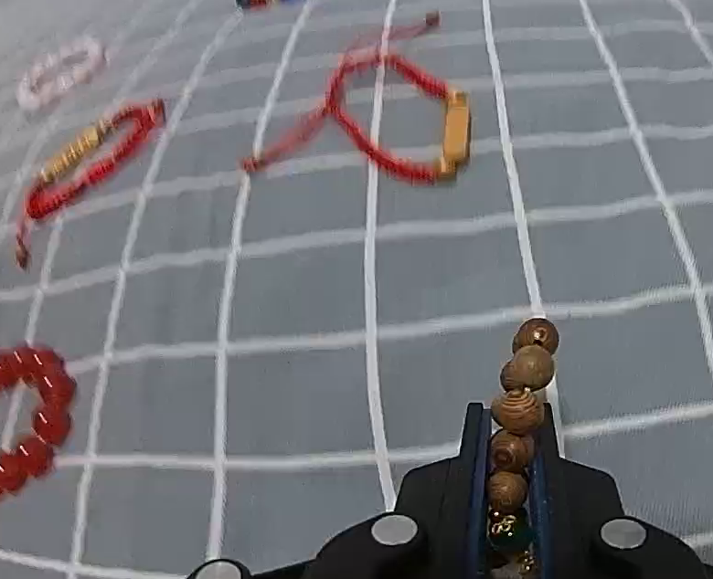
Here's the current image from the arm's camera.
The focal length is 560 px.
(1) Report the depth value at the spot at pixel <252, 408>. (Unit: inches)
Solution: Estimated at 6 inches.
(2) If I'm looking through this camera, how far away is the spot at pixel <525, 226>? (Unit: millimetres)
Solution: It's about 175 millimetres away.
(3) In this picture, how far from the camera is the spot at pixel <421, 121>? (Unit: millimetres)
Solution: Estimated at 213 millimetres.
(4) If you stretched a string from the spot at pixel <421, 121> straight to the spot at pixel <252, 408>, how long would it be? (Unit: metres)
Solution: 0.12 metres
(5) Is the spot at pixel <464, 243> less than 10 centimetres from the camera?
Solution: No
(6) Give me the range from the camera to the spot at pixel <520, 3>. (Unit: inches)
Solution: I'd say 10 inches.
